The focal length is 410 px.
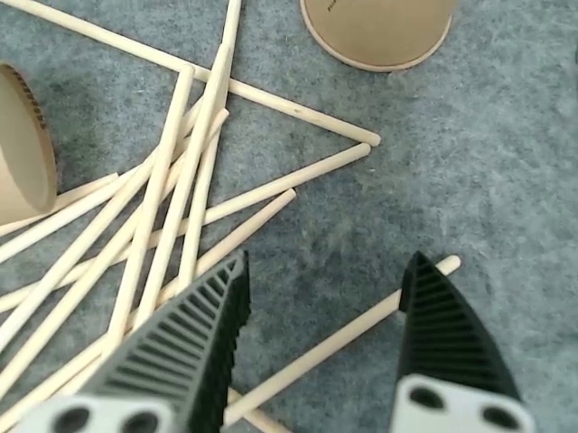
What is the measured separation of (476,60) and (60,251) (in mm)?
166

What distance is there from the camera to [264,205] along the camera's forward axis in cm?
14.5

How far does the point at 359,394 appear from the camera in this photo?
14.1cm

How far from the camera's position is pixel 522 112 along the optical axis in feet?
0.512

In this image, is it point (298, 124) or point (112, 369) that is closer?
point (112, 369)

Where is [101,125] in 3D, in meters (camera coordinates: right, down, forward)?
(-0.064, -0.031, 0.147)

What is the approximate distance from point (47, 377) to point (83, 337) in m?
0.016

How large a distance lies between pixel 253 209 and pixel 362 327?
0.055 metres

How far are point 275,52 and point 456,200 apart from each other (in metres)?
0.086

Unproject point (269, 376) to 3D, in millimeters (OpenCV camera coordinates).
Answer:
(-4, 55, 138)

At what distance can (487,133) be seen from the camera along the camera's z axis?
6.07 inches

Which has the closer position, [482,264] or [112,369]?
[112,369]

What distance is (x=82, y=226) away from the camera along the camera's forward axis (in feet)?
0.463

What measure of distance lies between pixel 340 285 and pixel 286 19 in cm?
10.0

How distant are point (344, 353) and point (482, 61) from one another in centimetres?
12.0

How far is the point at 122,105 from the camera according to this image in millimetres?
149

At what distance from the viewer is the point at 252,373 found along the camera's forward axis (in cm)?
13.8

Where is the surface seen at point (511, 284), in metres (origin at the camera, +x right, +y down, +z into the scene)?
(0.084, 0.026, 0.150)

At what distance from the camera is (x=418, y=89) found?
0.154 metres

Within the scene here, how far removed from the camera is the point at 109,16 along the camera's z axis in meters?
0.153
